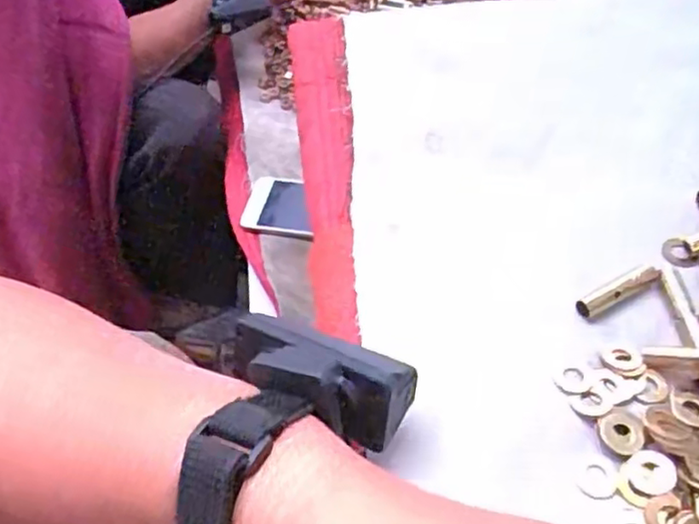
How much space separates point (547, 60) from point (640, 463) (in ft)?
0.847

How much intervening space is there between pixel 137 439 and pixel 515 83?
0.977 feet

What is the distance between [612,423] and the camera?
272 mm

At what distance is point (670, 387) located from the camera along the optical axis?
28.7 centimetres

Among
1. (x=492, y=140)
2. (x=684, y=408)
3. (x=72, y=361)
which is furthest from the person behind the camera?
(x=492, y=140)

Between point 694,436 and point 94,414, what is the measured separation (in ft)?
0.744

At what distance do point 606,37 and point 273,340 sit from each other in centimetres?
32.2

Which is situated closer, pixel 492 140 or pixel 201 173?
pixel 492 140

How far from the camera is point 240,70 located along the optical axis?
788 mm

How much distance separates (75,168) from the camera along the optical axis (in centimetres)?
75.4

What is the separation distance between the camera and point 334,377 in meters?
0.239

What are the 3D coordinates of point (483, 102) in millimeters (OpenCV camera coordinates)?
(78, -93, 390)

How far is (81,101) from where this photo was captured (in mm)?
702

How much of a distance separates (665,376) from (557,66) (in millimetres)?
213

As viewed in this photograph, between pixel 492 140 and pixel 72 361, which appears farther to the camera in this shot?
pixel 492 140

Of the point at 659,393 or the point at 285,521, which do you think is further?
the point at 659,393

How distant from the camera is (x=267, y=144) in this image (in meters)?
0.696

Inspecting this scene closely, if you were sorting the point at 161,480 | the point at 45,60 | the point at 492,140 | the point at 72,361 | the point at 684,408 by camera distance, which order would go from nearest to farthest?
the point at 161,480 < the point at 72,361 < the point at 684,408 < the point at 492,140 < the point at 45,60

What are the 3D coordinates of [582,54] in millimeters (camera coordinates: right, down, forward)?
(149, -133, 426)

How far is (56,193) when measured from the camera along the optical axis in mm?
773

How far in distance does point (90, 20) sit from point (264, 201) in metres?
0.241

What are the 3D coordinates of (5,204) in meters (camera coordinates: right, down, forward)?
(-0.405, -0.068, 0.785)

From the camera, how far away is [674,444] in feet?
0.870
